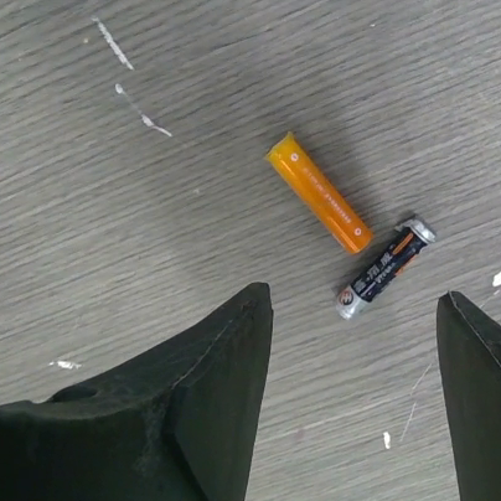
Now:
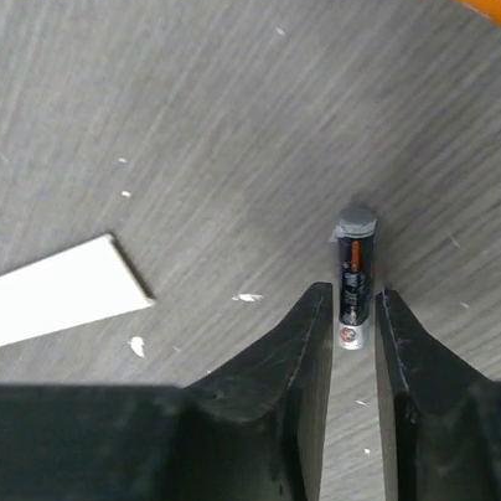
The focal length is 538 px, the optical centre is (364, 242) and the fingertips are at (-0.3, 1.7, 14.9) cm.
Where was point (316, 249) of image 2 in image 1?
[156, 340]
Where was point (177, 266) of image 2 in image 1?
out of view
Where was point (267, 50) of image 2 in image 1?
[181, 197]
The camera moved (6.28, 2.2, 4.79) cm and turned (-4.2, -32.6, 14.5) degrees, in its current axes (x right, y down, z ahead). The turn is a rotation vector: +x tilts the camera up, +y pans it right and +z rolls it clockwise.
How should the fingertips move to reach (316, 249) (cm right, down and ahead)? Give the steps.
Match in image 1: (156, 340)
Lens distortion: small
Corrected for the turn = (156, 340) rotated by (4.2, 32.6, -14.5) degrees = (495, 304)
Parallax in x = 495 - 316 = 179 px
Pixels from centre = 495 - 364 = 131 px
Depth = (focal length * move right - pixels from centre * move ahead) / parallax = (538 * 6.28 - 131 * 4.79) / 179 = (3378.64 - 627.49) / 179 = 2751.15 / 179 = 15.4 cm
Right of the camera = (x - centre x) * depth / focal length = (316 - 364) * 15.4 / 538 = -1.4 cm
Down from the camera = (y - centre y) * depth / focal length = (249 - 242) * 15.4 / 538 = 0.2 cm
From the fingertips = (right, down, depth) - fingertips = (-1.4, 0.2, 15.4) - (-0.3, 1.7, 14.9) = (-1.1, -1.5, 0.5) cm
Would closing now pinch that exact spot? maybe
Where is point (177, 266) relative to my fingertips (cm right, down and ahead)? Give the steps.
Match in image 1: out of view, so can't triangulate
Depth ~ 17.8 cm
Right of the camera = (x - centre x) * depth / focal length = (177 - 364) * 17.8 / 538 = -6.2 cm
Down from the camera = (y - centre y) * depth / focal length = (266 - 242) * 17.8 / 538 = 0.8 cm
From the fingertips = (right, down, depth) - fingertips = (-6.2, 0.8, 17.8) - (-0.3, 1.7, 14.9) = (-5.9, -0.9, 2.9) cm
Would closing now pinch that exact spot? no
